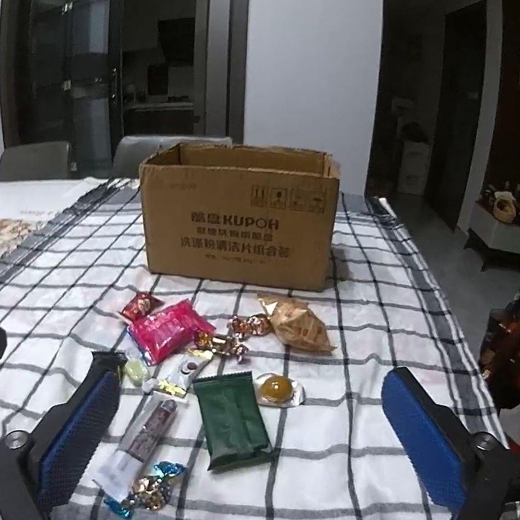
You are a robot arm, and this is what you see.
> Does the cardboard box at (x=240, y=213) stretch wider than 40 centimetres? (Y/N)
N
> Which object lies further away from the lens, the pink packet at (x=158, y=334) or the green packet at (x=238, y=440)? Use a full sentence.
Of the pink packet at (x=158, y=334) and the green packet at (x=238, y=440), the camera is farther from the pink packet.
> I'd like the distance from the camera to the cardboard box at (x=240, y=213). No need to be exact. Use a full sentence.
The camera's distance to the cardboard box at (x=240, y=213) comes out to 38 centimetres.
